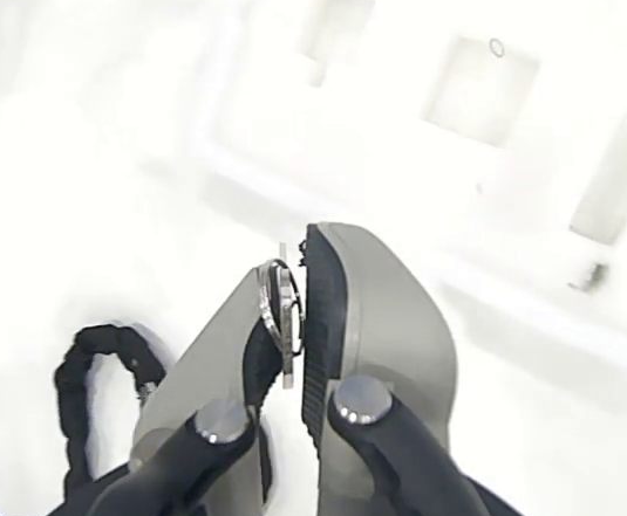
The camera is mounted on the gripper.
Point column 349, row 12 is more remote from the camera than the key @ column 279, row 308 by 0.211 m.
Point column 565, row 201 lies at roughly 0.284 m from the camera.
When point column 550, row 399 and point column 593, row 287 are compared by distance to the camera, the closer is point column 593, row 287.
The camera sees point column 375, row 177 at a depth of 0.319 m.
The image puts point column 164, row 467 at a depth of 0.079 m.
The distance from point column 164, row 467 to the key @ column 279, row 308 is 0.040 m.
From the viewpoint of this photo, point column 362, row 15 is 0.318 m away.
